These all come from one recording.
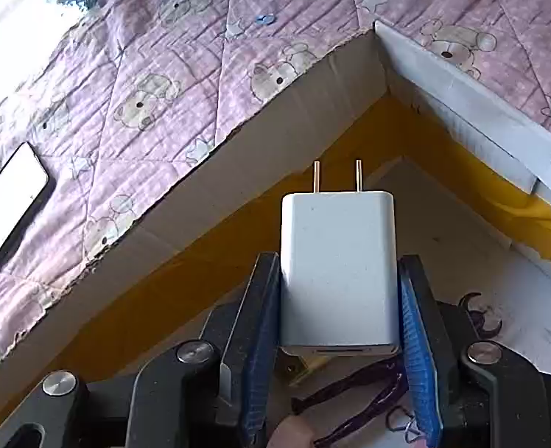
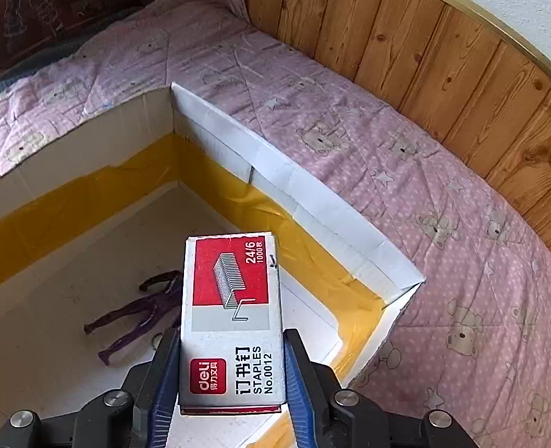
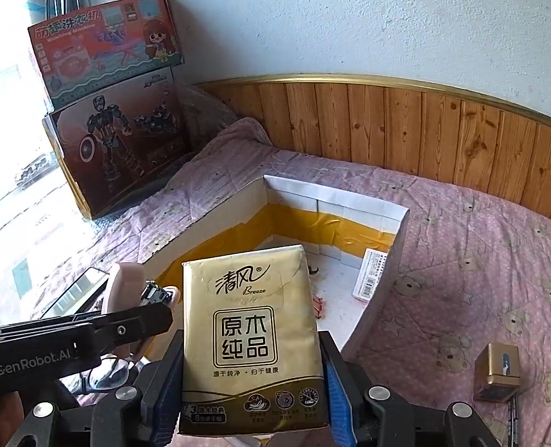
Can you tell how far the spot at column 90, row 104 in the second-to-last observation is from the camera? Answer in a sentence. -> The z-distance from the camera to the spot at column 90, row 104 in the second-to-last observation is 0.37 m.
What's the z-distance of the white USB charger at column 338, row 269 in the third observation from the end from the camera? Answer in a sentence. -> The depth of the white USB charger at column 338, row 269 in the third observation from the end is 0.12 m.
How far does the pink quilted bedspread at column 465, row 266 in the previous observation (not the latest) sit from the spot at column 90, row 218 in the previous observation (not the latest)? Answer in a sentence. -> The real-world distance between the spot at column 90, row 218 in the previous observation (not the latest) and the pink quilted bedspread at column 465, row 266 in the previous observation (not the latest) is approximately 0.40 m.
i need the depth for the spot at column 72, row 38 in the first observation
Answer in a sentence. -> Relative to the camera, the spot at column 72, row 38 in the first observation sits at a depth of 0.47 m.
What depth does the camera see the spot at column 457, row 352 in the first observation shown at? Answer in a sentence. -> Relative to the camera, the spot at column 457, row 352 in the first observation shown sits at a depth of 0.08 m.
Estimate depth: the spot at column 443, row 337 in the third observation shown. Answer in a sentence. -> From where the picture was taken, the spot at column 443, row 337 in the third observation shown is about 0.30 m away.
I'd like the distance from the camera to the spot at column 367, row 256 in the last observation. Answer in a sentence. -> The spot at column 367, row 256 in the last observation has a depth from the camera of 0.38 m.
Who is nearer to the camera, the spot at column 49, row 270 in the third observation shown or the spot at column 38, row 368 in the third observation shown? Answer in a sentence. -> Of the spot at column 49, row 270 in the third observation shown and the spot at column 38, row 368 in the third observation shown, the camera is closer to the spot at column 38, row 368 in the third observation shown.
